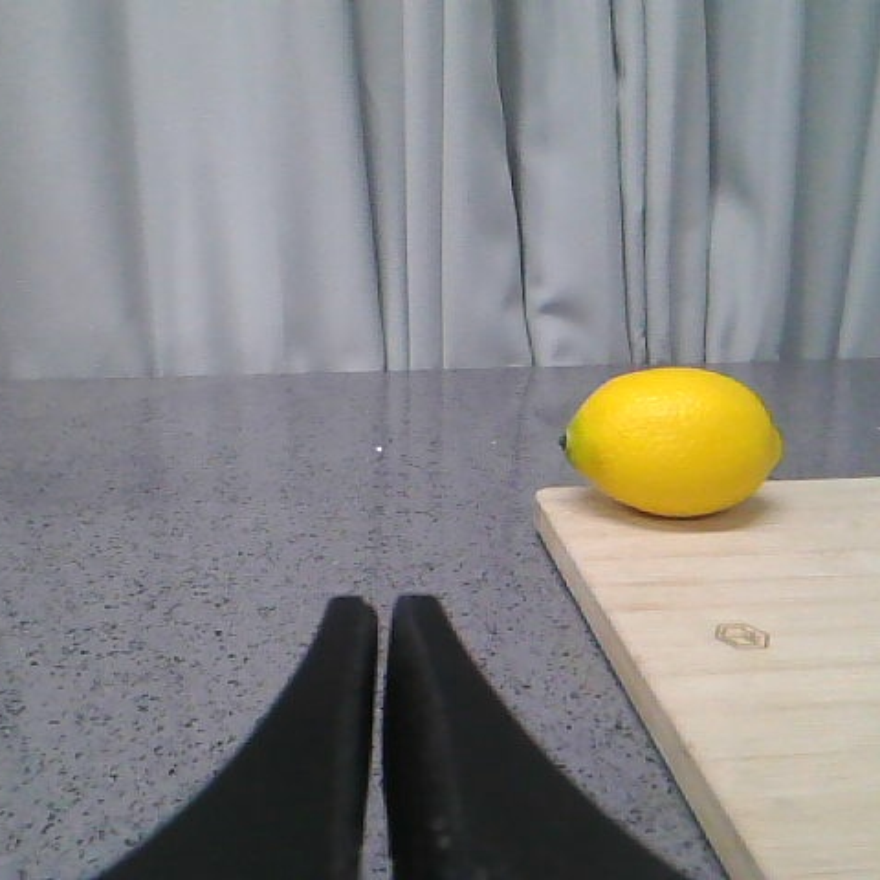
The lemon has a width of 0.075 m.
